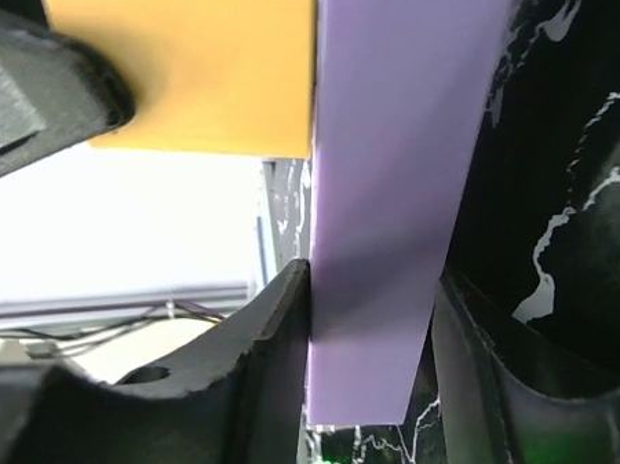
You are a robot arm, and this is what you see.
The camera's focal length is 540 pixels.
Q: If your gaze crosses the photo side to side and lands on the purple strip later than the orange plug, which edge is it heading toward, left or right?
A: Right
Q: Suppose the gripper picks items starting from the bottom of the frame and working up. Which of the purple strip or the orange plug does it pick second?
A: The orange plug
Q: If I push the orange plug from its right side, will it move toward the centre or away from the centre of the photo?
A: Away from the centre
Q: In a Cartesian frame with y pointing up over the image, would subtracting the y of the purple strip from the y of the orange plug give a positive or negative number?
A: Positive
